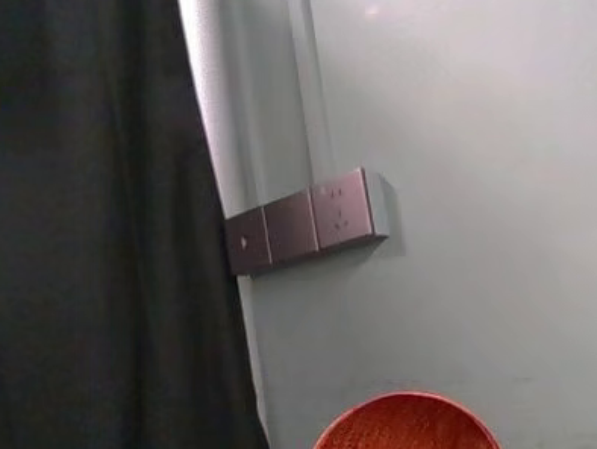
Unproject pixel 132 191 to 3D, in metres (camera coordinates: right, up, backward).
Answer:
(-0.229, 0.044, -0.865)

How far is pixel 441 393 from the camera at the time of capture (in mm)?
702

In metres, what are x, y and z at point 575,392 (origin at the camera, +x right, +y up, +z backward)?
(0.294, -0.178, -0.598)

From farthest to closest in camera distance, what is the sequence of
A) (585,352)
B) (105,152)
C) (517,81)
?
(105,152) > (517,81) > (585,352)

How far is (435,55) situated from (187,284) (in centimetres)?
46.3

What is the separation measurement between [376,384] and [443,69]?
408 mm

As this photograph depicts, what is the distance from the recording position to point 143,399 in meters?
0.824

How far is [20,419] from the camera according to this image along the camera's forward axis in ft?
2.459

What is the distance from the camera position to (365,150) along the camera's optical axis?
2.608 feet

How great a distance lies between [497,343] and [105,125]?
0.600m

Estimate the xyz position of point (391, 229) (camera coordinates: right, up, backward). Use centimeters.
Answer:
(12.1, -0.7, -76.2)

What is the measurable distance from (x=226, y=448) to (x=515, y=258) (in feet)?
1.594

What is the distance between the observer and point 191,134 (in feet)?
3.031

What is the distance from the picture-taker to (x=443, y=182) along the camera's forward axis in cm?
71.9

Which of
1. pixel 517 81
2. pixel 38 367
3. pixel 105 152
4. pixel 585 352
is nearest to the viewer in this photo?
pixel 585 352

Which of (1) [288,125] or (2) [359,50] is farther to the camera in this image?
(1) [288,125]

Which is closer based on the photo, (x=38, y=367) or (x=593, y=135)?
(x=593, y=135)

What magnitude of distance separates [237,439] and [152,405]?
0.128 meters

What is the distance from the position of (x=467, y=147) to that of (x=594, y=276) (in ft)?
0.691

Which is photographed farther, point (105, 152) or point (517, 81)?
point (105, 152)

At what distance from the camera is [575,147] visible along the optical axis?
0.615 metres

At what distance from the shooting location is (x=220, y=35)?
963 millimetres

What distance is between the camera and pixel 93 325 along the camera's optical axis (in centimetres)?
81.1
